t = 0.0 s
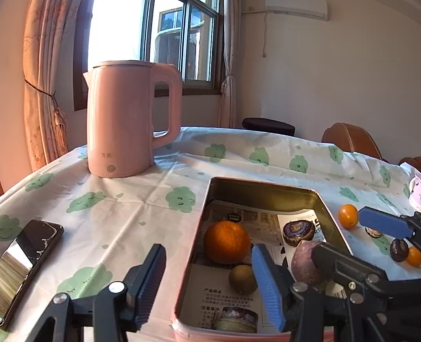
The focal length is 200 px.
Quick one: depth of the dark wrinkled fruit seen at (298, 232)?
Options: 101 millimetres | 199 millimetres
199 millimetres

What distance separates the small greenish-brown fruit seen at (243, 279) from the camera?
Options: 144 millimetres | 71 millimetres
144 millimetres

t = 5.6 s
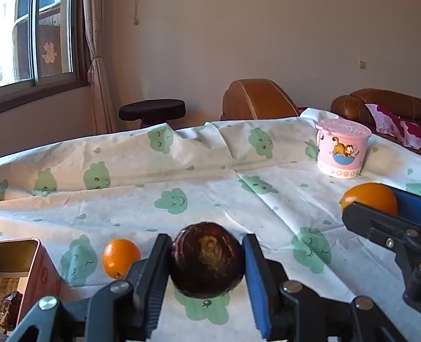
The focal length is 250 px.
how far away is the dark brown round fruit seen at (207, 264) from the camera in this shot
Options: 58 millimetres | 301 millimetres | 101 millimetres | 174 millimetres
101 millimetres

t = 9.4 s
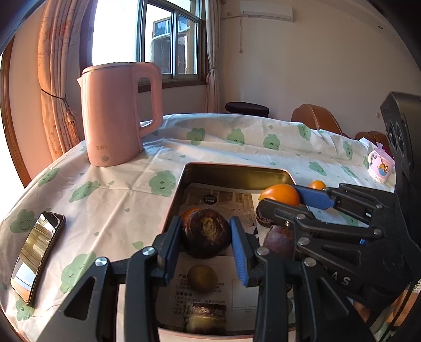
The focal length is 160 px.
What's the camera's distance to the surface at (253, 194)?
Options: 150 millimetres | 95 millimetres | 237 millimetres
237 millimetres

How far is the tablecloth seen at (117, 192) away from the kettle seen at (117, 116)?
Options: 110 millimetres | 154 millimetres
154 millimetres

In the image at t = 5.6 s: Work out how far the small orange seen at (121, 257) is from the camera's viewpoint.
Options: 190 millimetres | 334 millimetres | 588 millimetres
190 millimetres

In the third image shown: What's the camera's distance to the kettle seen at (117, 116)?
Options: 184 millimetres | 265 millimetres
265 millimetres

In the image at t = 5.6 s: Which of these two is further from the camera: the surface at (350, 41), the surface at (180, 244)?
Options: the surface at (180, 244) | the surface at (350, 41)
the surface at (350, 41)

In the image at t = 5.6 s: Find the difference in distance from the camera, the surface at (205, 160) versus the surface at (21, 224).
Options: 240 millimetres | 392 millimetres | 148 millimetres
148 millimetres

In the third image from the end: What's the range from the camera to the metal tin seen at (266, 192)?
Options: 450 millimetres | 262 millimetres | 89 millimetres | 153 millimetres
262 millimetres

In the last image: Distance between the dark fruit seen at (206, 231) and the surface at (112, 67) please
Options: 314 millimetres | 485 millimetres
314 millimetres

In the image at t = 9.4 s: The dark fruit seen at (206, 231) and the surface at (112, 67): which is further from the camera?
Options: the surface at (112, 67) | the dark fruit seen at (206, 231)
the surface at (112, 67)

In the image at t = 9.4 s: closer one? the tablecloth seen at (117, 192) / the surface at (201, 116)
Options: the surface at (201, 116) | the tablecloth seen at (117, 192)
the tablecloth seen at (117, 192)

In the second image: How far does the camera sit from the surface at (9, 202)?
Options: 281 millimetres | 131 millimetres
281 millimetres

